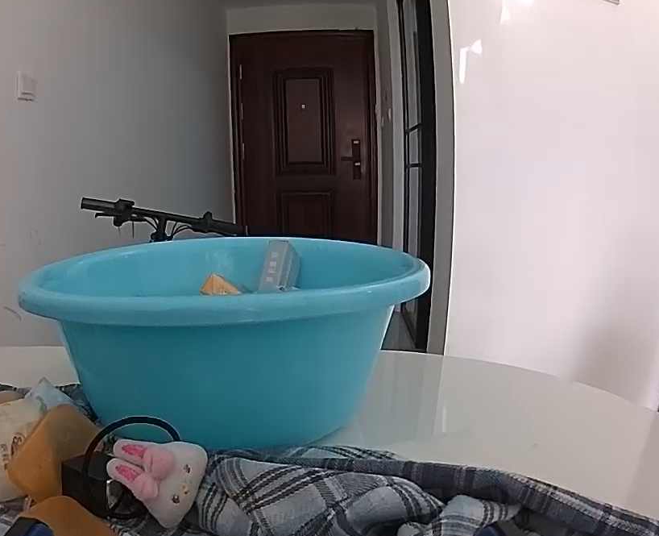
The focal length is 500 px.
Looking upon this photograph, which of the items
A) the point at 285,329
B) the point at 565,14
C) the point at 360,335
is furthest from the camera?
the point at 565,14

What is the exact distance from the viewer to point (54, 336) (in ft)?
4.638

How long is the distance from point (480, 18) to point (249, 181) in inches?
119.97

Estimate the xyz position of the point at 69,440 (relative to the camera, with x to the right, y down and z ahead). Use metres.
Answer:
(-0.154, 0.098, 0.251)

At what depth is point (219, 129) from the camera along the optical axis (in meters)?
3.723

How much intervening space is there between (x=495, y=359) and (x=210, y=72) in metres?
2.905

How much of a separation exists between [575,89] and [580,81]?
0.035 m

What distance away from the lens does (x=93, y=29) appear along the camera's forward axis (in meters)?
1.648

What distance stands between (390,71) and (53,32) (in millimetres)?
2405

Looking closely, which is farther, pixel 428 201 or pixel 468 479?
pixel 428 201

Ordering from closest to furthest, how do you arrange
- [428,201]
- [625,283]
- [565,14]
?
[565,14], [625,283], [428,201]

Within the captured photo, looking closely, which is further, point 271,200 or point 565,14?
point 271,200

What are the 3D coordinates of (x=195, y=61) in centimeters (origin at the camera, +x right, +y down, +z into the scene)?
(-83.1, -142.3, 305.0)

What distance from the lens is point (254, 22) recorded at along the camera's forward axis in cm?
393.8

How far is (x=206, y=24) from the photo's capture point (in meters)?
3.295

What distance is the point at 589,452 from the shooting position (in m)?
0.327

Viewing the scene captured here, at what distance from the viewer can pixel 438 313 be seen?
1736 millimetres

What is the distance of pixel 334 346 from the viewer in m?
0.287

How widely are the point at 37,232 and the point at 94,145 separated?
51.9cm

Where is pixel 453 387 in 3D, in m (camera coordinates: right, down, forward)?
(0.117, 0.106, 0.441)

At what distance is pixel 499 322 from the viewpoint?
160.1cm

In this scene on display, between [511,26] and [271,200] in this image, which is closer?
[511,26]
